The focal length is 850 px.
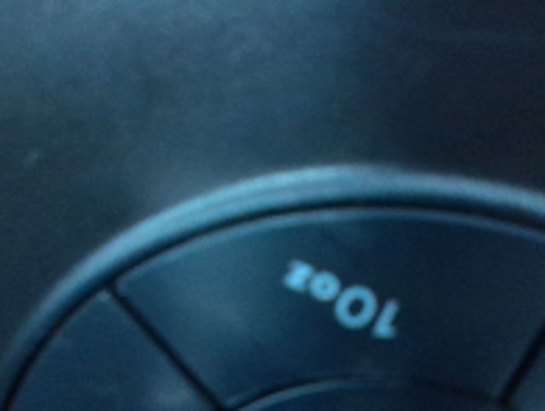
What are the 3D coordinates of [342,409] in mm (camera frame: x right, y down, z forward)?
(5, 15, 63)

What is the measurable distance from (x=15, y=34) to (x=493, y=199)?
3.2 cm

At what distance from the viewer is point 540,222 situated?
0.180 ft

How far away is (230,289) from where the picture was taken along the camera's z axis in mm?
60

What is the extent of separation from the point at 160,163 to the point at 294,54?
12 mm

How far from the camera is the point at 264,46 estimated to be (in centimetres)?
5.3

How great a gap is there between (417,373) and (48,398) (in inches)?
1.12

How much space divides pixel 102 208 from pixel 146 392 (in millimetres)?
15

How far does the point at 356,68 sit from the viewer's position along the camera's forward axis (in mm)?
53

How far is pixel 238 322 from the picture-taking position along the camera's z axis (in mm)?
61

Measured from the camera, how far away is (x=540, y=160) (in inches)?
2.11

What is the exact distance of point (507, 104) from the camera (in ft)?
0.172

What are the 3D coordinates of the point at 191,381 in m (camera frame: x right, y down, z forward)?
(-0.006, 0.013, 0.064)

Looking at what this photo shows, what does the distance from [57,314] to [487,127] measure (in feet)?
0.110

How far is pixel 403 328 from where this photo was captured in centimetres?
5.9

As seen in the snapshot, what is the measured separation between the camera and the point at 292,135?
5.5 cm

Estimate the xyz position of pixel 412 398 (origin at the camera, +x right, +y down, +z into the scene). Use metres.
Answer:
(0.010, 0.014, 0.062)
